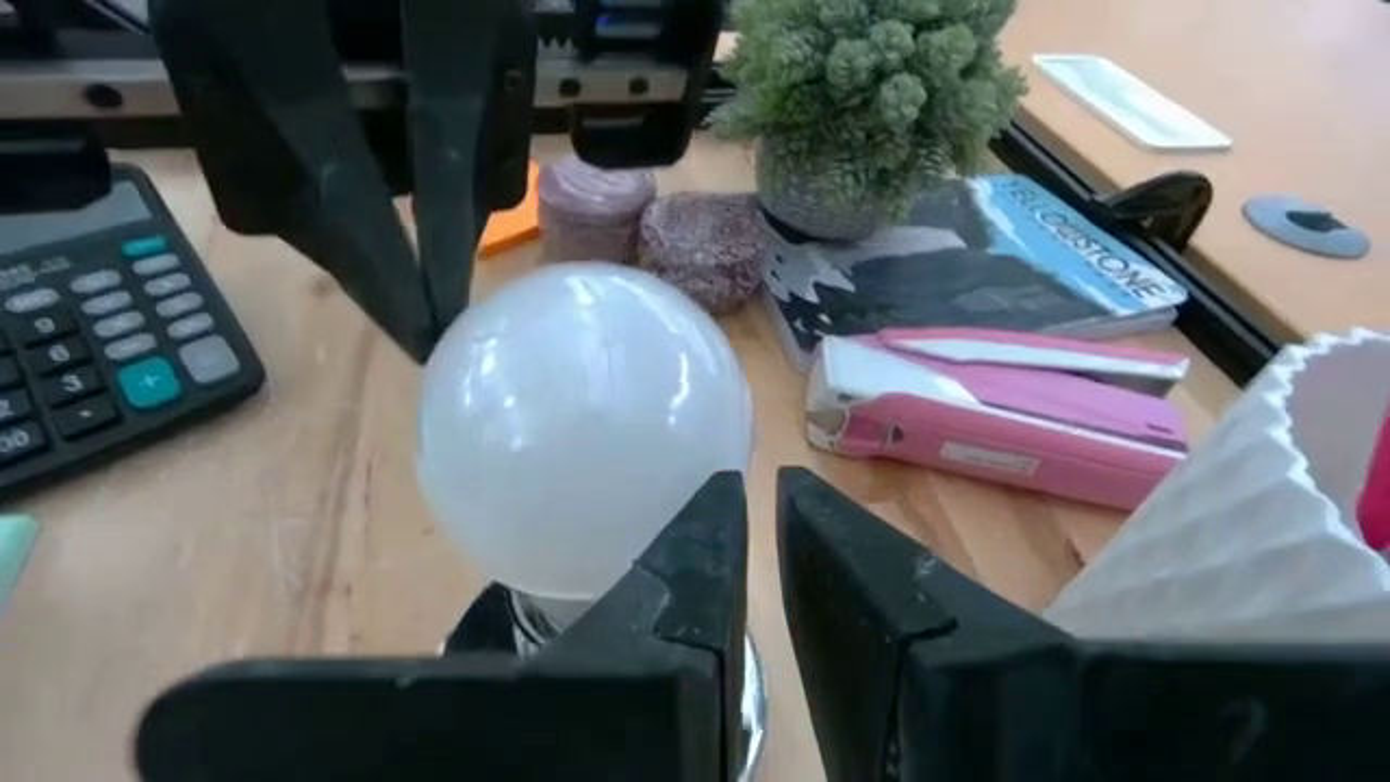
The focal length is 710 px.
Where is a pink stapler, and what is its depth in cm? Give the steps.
Position in the image: (1030, 411)
Opposite edges: (810, 384), (1183, 436)
Apparent size = √((1183 - 810)² + (436 - 384)²) = 377 px
Physical size ≈ 15.1 cm
Distance from the camera = focal length · physical size / apparent size = 710 · 15.1 / 377 = 28.4 cm
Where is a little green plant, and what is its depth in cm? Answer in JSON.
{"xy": [880, 90], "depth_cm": 29.4}
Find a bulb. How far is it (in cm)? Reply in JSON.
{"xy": [587, 405], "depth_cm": 10.3}
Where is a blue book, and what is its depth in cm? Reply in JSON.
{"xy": [995, 261], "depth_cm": 39.3}
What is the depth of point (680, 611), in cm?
6.4
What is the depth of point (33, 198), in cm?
16.3
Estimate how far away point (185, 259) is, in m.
0.313
